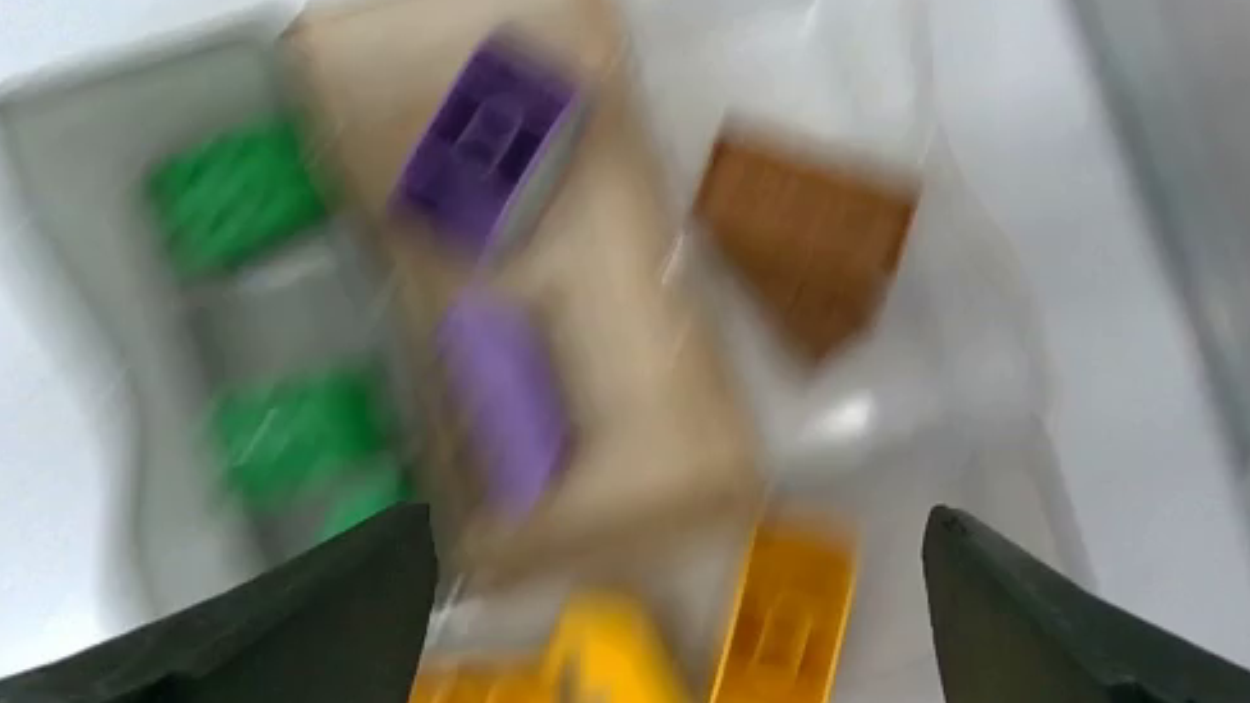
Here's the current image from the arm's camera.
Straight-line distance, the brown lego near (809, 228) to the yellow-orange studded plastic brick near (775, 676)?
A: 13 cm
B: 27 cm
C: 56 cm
A
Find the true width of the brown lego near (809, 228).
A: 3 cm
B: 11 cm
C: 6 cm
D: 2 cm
C
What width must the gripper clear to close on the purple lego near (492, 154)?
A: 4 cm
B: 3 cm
A
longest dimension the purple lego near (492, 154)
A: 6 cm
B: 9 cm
A
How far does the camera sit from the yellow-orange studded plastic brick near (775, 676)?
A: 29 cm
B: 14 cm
A
